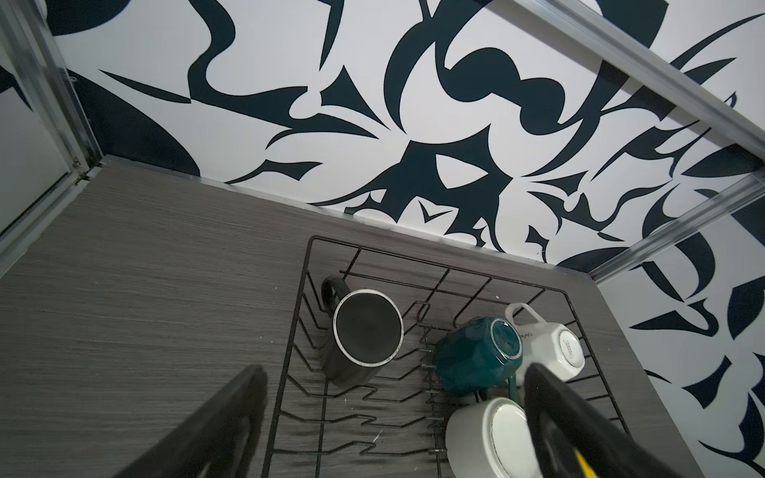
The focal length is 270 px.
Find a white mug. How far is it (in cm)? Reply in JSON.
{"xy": [551, 342], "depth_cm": 36.8}
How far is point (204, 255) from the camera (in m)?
0.386
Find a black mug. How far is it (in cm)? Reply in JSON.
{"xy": [365, 339], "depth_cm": 28.2}
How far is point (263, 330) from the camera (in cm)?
36.1
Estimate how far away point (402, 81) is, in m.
0.396
